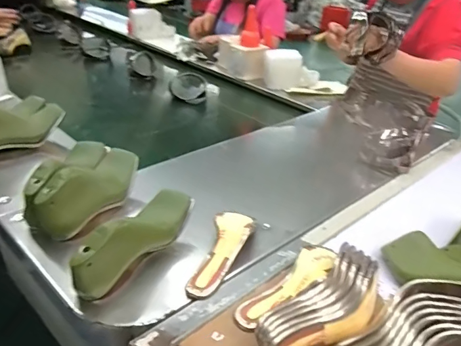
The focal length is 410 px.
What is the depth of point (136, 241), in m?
0.624
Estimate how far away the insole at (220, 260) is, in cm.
68.3
